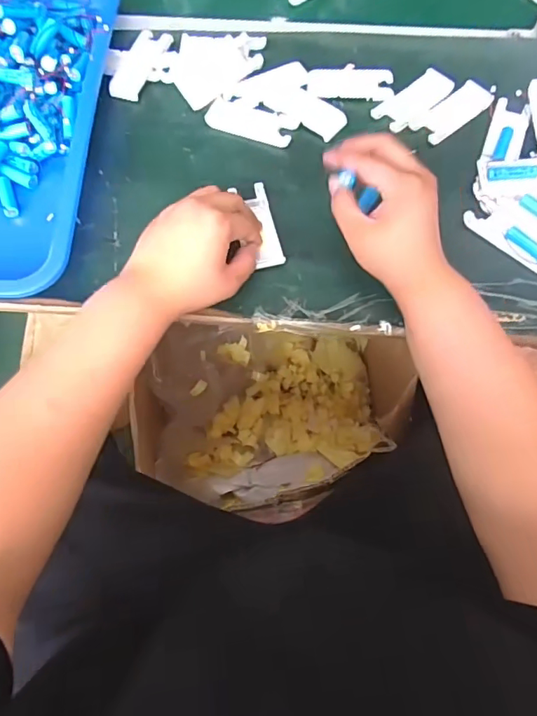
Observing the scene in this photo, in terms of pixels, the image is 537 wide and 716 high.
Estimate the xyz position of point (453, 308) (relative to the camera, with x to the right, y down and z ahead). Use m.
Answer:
(0.155, -0.041, 0.416)

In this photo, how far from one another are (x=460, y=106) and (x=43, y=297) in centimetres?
50.4

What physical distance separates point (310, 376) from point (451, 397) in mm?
524

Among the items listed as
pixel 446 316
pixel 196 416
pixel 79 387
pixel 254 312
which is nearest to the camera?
pixel 79 387

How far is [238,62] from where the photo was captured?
59.8 centimetres

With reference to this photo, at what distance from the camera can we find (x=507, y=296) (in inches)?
18.80

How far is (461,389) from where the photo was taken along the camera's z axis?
419 millimetres

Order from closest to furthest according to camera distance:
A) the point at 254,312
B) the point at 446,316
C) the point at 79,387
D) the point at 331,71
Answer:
the point at 79,387
the point at 446,316
the point at 254,312
the point at 331,71

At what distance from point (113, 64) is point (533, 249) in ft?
1.749

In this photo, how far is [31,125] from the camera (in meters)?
0.533

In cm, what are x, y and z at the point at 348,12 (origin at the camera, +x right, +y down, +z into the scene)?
(12.0, -51.8, 74.6)

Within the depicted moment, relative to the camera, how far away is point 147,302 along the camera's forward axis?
39.6cm

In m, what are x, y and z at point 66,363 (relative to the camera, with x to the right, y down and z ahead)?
(-0.147, 0.004, 0.362)

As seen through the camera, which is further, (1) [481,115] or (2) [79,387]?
(1) [481,115]

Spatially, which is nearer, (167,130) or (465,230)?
(465,230)

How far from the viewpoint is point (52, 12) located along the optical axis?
1.946 ft

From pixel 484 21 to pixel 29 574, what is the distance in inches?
34.03

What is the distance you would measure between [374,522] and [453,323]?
0.294m

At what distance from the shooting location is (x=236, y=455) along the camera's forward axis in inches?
33.28

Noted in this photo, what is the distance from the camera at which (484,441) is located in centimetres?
40.3

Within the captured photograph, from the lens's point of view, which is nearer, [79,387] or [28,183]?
[79,387]

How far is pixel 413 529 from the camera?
0.587m

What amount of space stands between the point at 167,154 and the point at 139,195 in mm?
63
